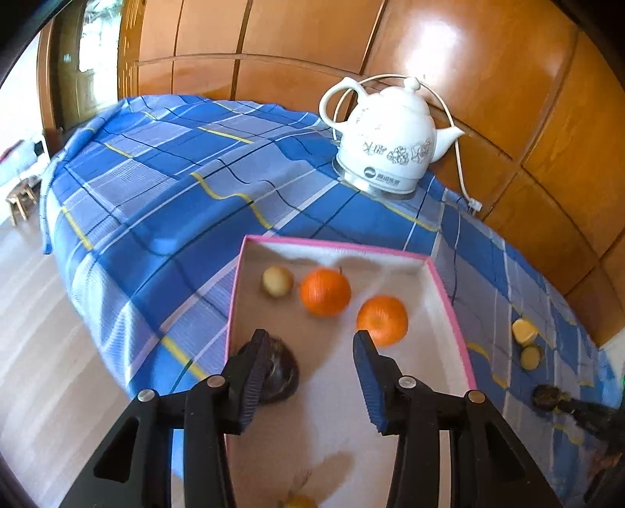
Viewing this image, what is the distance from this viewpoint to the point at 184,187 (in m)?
0.247

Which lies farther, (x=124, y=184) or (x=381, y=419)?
(x=124, y=184)

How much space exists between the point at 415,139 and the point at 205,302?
32.9 cm

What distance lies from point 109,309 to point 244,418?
172mm

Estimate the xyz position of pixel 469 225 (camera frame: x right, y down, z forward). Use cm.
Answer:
(30.7, -9.1, 38.3)

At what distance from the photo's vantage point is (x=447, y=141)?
0.976ft

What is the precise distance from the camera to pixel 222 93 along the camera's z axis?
57.2cm

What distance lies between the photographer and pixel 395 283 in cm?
23.6

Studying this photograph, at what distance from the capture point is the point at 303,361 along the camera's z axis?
0.554 feet

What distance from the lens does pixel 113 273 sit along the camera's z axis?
164mm

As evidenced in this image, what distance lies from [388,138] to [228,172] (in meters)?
0.224

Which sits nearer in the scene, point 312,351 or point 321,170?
point 312,351

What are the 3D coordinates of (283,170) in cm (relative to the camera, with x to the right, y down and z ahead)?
(-3.8, -14.3, 31.5)

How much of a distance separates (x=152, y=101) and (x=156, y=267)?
0.657 m

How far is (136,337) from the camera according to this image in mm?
138

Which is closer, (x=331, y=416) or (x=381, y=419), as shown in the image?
(x=381, y=419)

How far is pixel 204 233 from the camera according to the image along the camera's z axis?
19.9cm

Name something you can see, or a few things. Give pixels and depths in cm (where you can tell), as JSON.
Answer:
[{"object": "white ceramic kettle", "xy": [387, 137], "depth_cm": 28.3}, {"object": "floor", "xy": [31, 332]}, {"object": "dark fruit", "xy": [281, 375], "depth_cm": 13.7}, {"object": "wooden panel wall", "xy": [508, 98]}, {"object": "pink-rimmed box", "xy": [423, 293], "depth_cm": 23.1}, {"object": "small pale fruit", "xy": [277, 281], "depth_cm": 18.2}]
